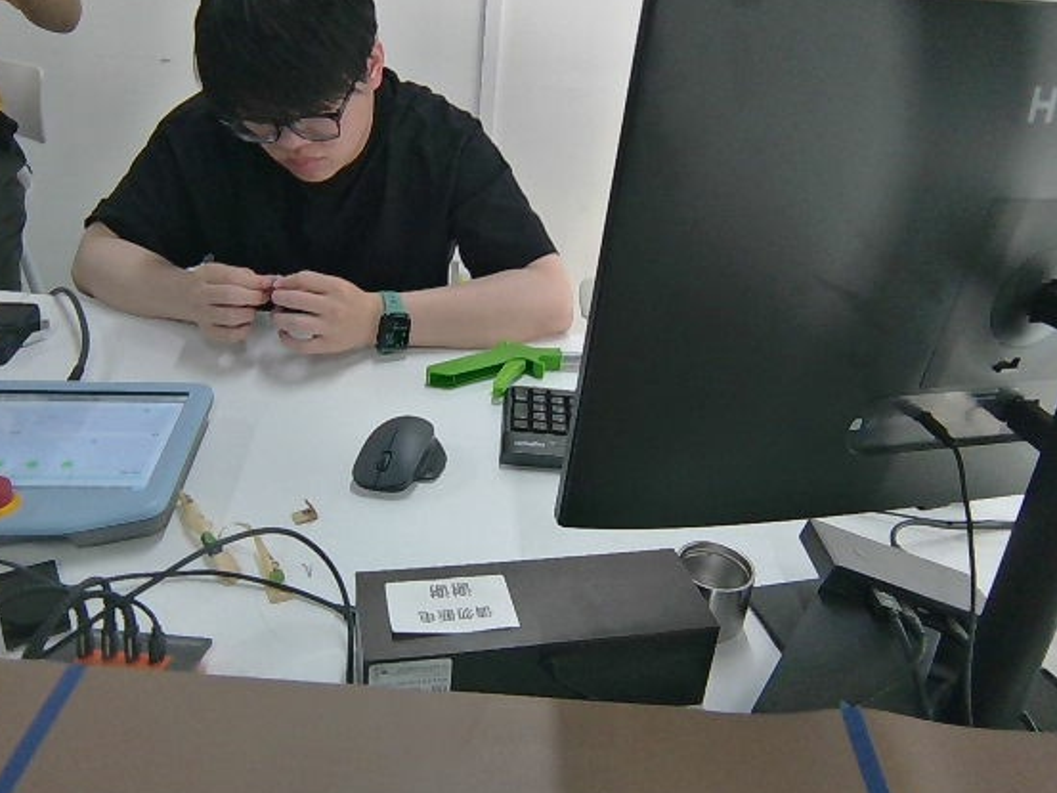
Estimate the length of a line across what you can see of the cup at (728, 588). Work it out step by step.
True size ~ 6.4 cm
Edges: (706, 541), (743, 621)
Size in pixels = sqrt((743 - 706)**2 + (621 - 541)**2) = 88 px
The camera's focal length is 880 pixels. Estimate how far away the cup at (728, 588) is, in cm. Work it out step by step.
Depth = focal length * true size / size in pixels = 880 * 6.4 / 88 = 64.0 cm
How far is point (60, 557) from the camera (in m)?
0.673
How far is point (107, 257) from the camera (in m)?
1.085
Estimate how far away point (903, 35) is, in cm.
41.8
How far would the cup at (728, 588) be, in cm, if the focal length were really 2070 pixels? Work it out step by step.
Depth = focal length * true size / size in pixels = 2070 * 6.4 / 88 = 150.5 cm
